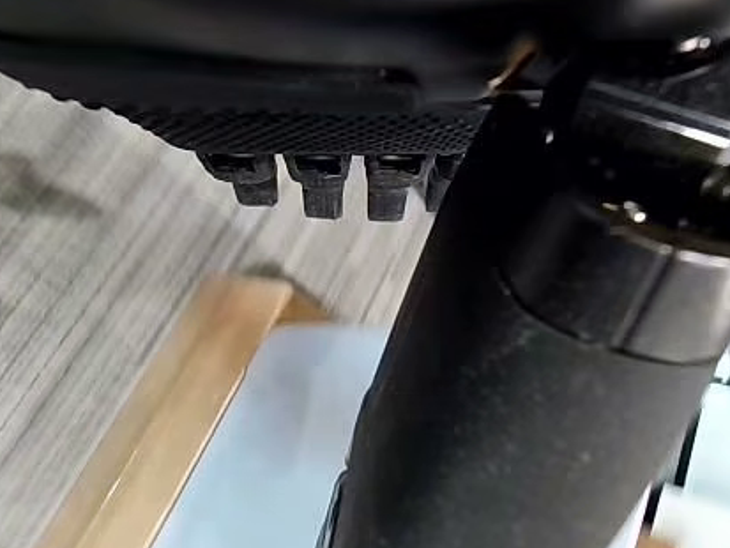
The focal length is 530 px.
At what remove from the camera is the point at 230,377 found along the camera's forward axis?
2.001 feet

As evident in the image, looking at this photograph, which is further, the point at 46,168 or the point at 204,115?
the point at 46,168

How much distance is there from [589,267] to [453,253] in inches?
0.70

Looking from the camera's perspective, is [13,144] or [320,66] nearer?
[320,66]

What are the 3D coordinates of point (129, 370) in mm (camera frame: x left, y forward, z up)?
(297, 687, -122)

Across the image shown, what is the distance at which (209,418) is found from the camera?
593mm

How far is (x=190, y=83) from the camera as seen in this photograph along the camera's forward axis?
64 millimetres

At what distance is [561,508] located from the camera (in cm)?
7.7

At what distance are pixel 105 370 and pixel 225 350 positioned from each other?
0.517 feet

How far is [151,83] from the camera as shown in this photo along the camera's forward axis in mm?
64

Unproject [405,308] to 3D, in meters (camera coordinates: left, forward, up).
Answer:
(-0.006, 0.083, -0.005)

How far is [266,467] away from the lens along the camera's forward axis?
50.7cm

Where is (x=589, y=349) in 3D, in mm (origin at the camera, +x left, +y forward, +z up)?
(-27, 65, -9)

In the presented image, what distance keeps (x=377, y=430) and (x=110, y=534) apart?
61.0cm

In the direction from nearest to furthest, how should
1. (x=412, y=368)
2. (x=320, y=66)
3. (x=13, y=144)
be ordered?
1. (x=320, y=66)
2. (x=412, y=368)
3. (x=13, y=144)

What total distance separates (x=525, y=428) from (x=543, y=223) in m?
0.028

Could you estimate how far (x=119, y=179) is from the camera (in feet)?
2.122

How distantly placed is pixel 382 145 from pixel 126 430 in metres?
0.653

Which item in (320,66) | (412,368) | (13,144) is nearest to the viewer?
(320,66)

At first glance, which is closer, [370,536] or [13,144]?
[370,536]

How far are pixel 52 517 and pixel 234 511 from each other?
11.37 inches

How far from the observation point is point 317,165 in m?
0.169

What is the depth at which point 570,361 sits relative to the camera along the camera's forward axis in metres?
0.066
